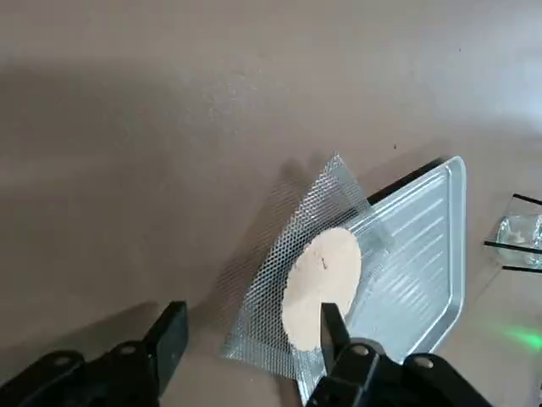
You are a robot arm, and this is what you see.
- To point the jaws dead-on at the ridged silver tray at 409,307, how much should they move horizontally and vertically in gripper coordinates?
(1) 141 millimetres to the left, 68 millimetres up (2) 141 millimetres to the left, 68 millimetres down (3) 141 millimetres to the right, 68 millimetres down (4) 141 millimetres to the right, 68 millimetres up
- (3)
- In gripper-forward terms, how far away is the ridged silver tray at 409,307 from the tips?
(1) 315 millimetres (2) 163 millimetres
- (2)
